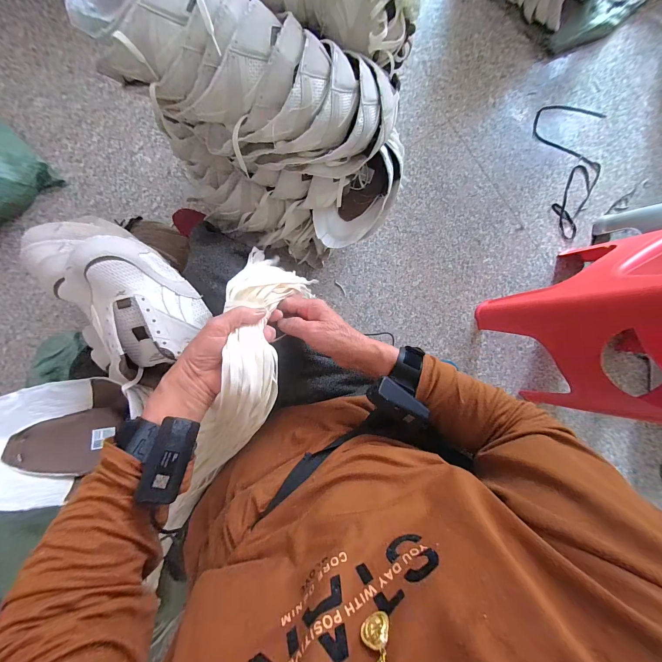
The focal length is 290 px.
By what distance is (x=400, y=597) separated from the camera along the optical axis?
18.1 centimetres

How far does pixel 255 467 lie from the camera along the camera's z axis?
361mm

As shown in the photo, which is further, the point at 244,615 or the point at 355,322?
the point at 355,322

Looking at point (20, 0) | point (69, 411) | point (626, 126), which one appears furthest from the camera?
point (626, 126)

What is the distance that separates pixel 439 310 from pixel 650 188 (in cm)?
79.7

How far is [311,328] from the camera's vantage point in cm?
33.8

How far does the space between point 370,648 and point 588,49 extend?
1.577 m

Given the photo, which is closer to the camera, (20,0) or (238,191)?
(238,191)

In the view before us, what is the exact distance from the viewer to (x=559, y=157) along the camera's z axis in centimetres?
91.4

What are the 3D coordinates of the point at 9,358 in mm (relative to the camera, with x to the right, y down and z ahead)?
(-874, 75, 775)

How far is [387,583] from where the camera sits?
19.3 centimetres

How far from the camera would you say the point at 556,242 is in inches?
35.73

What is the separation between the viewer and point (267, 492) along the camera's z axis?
0.313m

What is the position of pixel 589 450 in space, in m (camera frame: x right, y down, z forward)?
(0.238, 0.111, 0.263)

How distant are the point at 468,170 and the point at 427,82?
11.93 inches

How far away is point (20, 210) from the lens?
75.0 cm

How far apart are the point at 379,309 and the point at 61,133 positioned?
3.349 feet

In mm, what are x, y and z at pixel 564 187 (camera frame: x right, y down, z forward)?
(746, -460, 910)

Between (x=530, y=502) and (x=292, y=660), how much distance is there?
0.193 m

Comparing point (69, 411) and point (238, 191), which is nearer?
point (69, 411)

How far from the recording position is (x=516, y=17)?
35.85 inches

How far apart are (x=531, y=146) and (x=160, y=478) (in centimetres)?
126.4

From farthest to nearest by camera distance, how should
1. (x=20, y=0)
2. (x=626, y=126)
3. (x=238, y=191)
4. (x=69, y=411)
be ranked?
(x=626, y=126) → (x=20, y=0) → (x=238, y=191) → (x=69, y=411)
